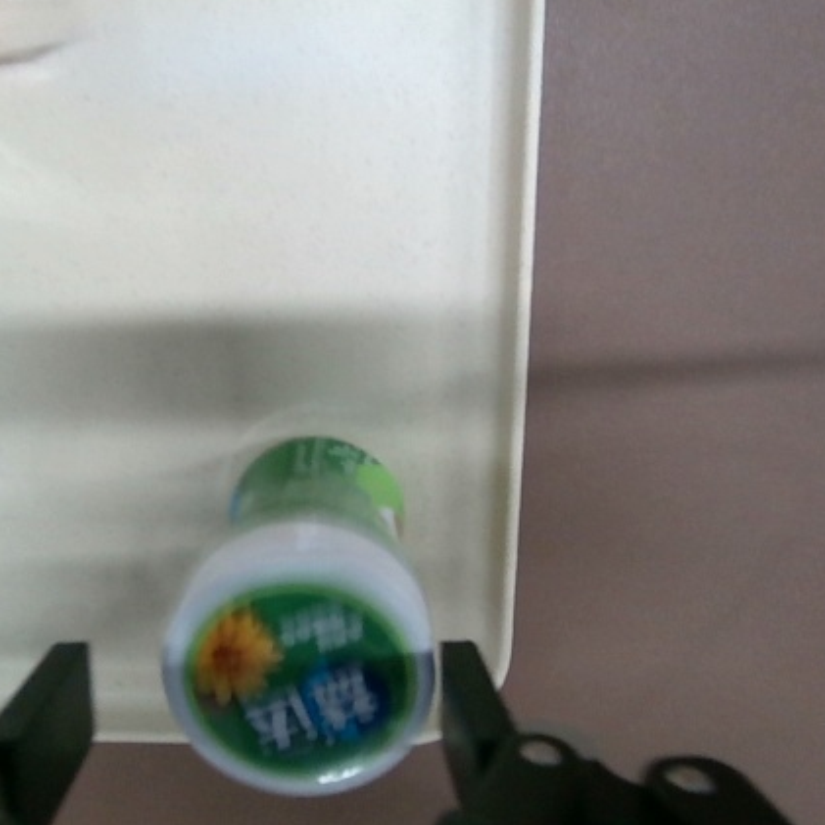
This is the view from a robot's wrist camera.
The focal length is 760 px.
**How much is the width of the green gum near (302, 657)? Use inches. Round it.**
roughly 2 in

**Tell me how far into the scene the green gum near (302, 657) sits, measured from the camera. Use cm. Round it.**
roughly 15 cm

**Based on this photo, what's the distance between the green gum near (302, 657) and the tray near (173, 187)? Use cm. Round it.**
roughly 13 cm

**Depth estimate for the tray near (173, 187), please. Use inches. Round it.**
roughly 8 in

